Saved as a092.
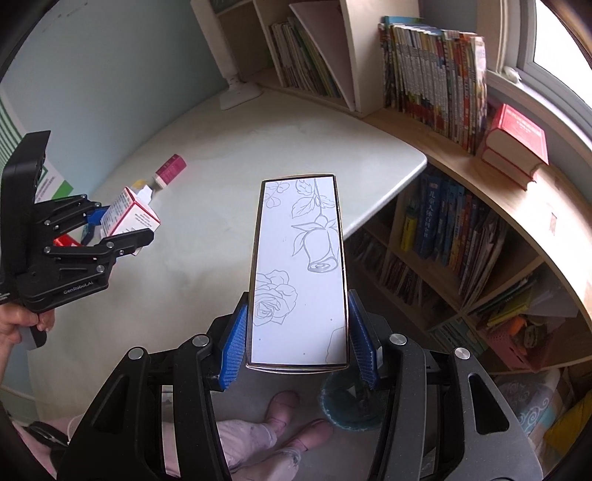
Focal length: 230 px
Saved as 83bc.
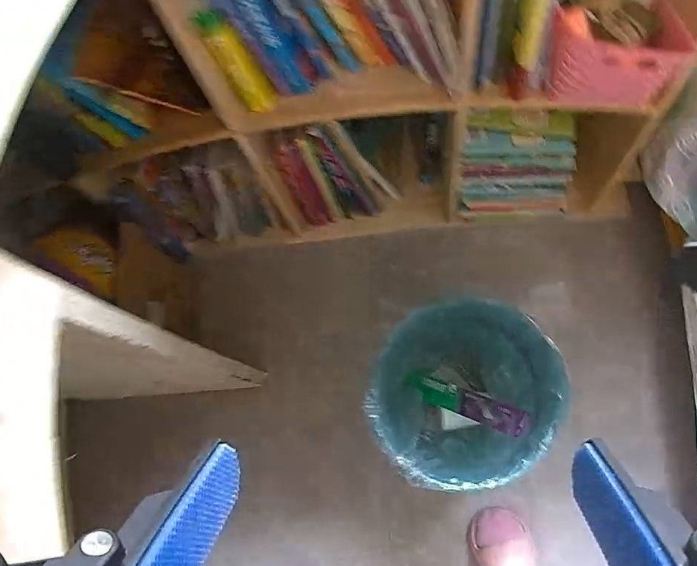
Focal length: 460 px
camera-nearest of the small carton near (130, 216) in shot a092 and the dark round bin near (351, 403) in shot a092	small carton
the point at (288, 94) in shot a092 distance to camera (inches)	19.1
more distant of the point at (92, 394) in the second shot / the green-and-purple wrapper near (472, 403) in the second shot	point at (92, 394) in the second shot
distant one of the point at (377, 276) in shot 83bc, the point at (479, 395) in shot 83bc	point at (377, 276) in shot 83bc
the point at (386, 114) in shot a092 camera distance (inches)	14.4
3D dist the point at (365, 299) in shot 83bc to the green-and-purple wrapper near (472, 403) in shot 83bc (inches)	11.4
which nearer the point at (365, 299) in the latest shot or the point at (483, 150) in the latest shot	point at (483, 150) in the latest shot
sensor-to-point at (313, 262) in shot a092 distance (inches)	4.3
